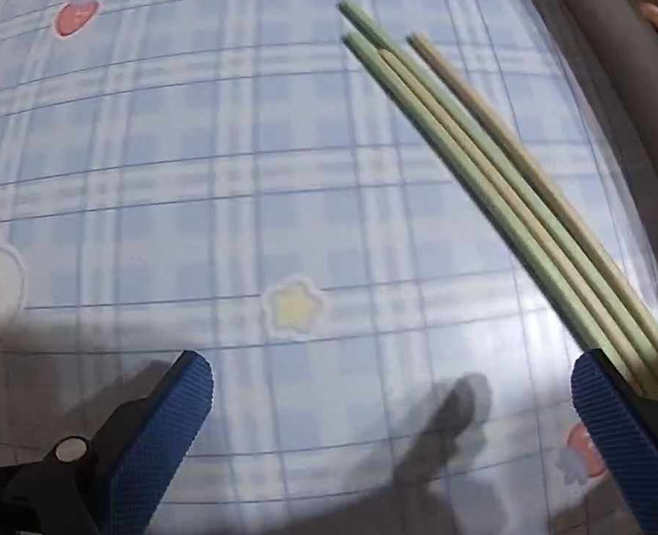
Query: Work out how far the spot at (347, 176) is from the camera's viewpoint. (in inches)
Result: 6.1 in.
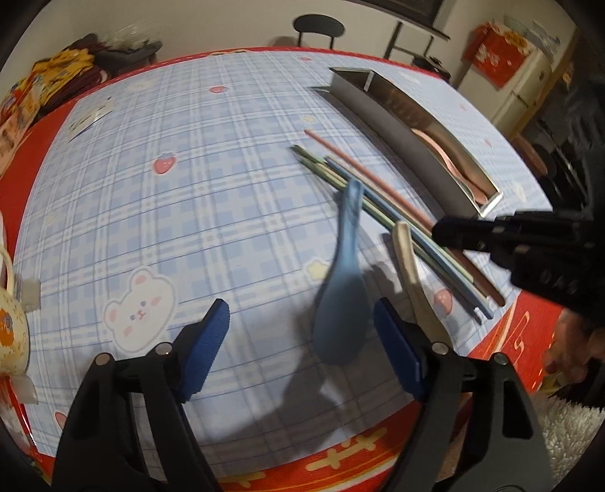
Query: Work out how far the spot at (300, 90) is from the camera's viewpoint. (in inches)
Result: 11.4 in.
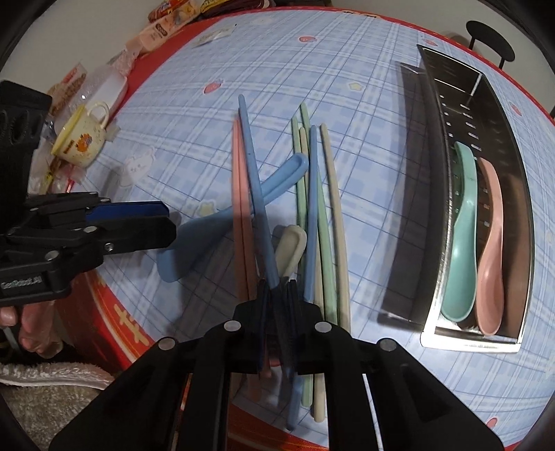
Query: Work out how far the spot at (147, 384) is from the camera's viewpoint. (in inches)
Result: 1.9 in.
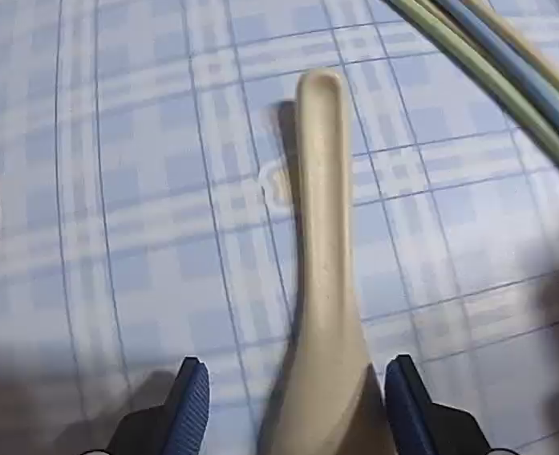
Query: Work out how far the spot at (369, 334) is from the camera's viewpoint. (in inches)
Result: 5.4 in.
